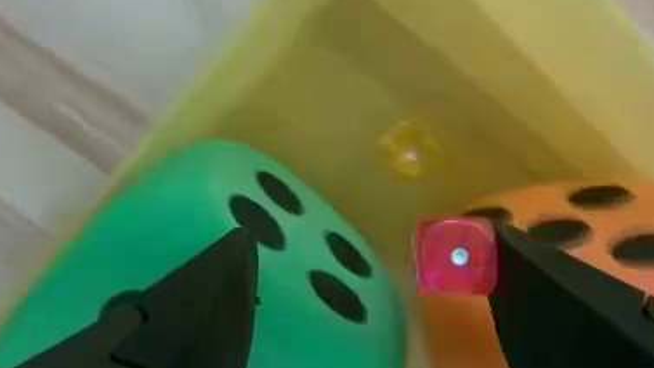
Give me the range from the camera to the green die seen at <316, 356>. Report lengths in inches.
About 4.6 inches

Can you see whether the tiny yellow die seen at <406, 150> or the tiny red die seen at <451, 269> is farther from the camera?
The tiny yellow die

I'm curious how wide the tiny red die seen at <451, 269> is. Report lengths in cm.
About 1.5 centimeters

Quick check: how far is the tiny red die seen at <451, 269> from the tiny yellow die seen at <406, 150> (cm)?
About 8.3 centimeters

